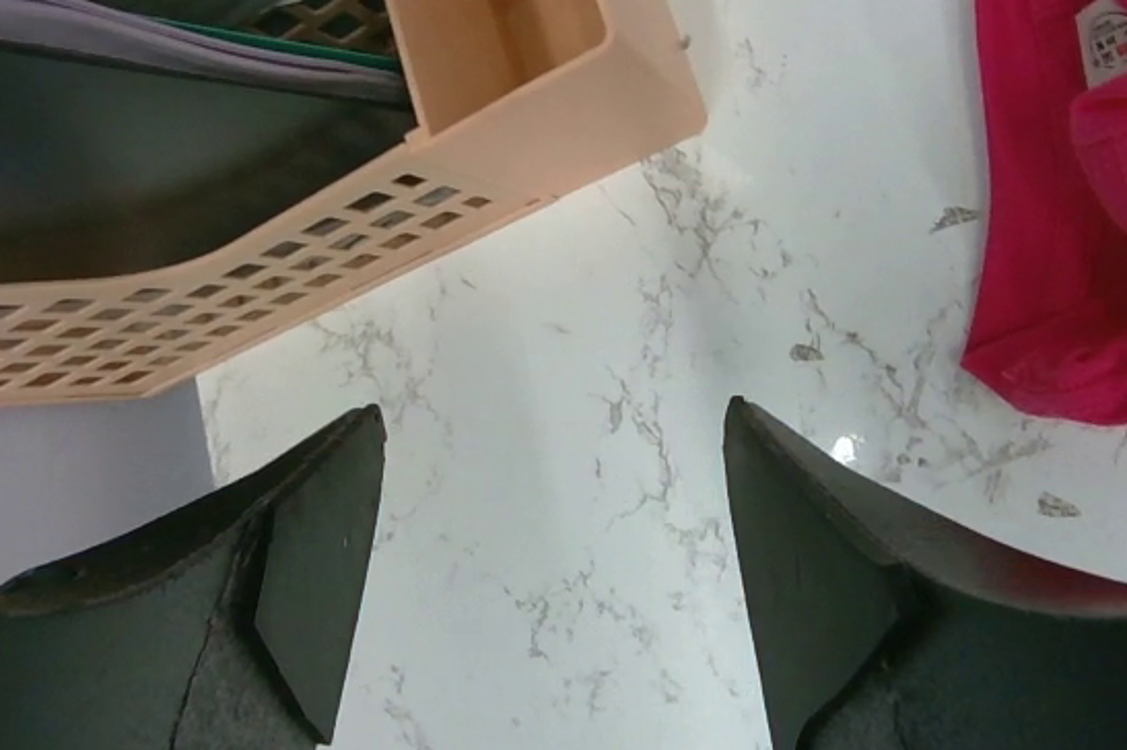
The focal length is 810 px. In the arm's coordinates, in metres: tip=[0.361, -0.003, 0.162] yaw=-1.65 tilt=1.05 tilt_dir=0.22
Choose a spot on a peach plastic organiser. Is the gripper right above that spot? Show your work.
Peach plastic organiser: at (551, 79)
Where the gripper would land: (755, 413)
Offset right in the image ≈ -0.027 m
Offset up in the image ≈ 0.090 m
Image right, in the arm's axes = (cos(yaw), sin(yaw)) = (cos(-1.65), sin(-1.65)) = (-0.079, -0.997)
Image up, in the arm's axes = (-sin(yaw), cos(yaw)) = (0.997, -0.079)
Move = offset right × image right + offset up × image up = -0.027 × (-0.079, -0.997) + 0.090 × (0.997, -0.079) = (0.092, 0.020) m
New position = tip + move = (0.361, -0.003) + (0.092, 0.020) = (0.453, 0.017) m
Distance to move = √(0.092² + 0.020²) = 0.094 m
Lined up (within 0.02 m)? 0.094 ≥ 0.02, so no
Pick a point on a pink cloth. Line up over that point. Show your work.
Pink cloth: at (1090, 316)
Where the gripper would land: (755, 413)
Offset right in the image ≈ 0.099 m
Offset up in the image ≈ 0.026 m
Image right, in the arm's axes = (cos(yaw), sin(yaw)) = (cos(-1.65), sin(-1.65)) = (-0.079, -0.997)
Image up, in the arm's axes = (-sin(yaw), cos(yaw)) = (0.997, -0.079)
Move = offset right × image right + offset up × image up = 0.099 × (-0.079, -0.997) + 0.026 × (0.997, -0.079) = (0.018, -0.101) m
New position = tip + move = (0.361, -0.003) + (0.018, -0.101) = (0.379, -0.104) m
Distance to move = √(0.018² + (-0.101)²) = 0.103 m
Already lined up (within 0.02 m)? 0.103 ≥ 0.02, so no
